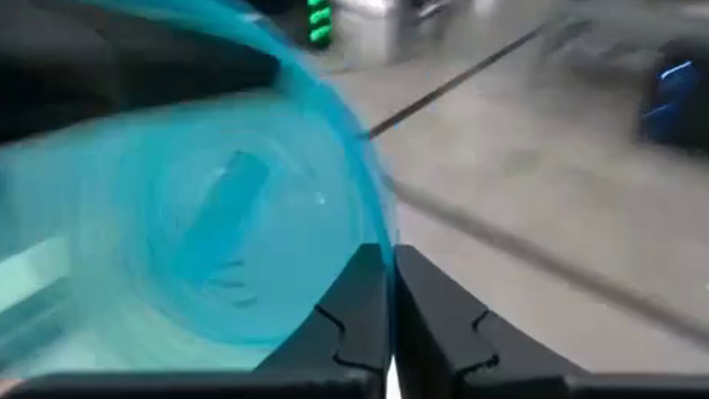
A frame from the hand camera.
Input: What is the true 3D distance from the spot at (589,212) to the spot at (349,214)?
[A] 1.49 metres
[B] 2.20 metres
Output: [B] 2.20 metres
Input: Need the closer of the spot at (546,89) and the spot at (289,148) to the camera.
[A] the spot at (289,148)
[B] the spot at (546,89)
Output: [A] the spot at (289,148)
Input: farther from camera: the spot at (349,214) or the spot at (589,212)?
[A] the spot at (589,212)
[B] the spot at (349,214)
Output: [A] the spot at (589,212)
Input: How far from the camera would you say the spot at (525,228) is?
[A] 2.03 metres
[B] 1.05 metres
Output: [A] 2.03 metres
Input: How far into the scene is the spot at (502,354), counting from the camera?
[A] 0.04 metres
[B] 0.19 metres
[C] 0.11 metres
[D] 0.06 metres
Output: [D] 0.06 metres
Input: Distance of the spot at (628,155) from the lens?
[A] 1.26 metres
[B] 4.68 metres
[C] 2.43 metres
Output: [C] 2.43 metres
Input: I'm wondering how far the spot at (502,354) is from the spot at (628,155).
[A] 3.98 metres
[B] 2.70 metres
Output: [B] 2.70 metres
